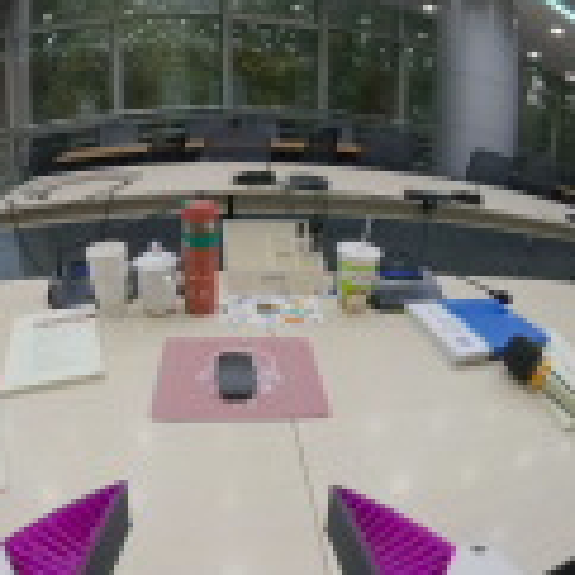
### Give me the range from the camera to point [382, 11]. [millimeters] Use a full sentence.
The camera sees point [382, 11] at a depth of 4872mm.

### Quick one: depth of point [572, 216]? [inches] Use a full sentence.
In camera coordinates, point [572, 216] has a depth of 102.3in.

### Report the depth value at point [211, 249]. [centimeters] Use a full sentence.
Seen from the camera, point [211, 249] lies at a depth of 77.8cm.

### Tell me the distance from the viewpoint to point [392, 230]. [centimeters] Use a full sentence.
Along the camera's viewing axis, point [392, 230] is 284.6cm out.

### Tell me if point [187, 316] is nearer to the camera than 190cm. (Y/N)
Y.

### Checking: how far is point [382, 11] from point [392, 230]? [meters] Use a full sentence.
As the crow flies, point [382, 11] to point [392, 230] is 4.192m.

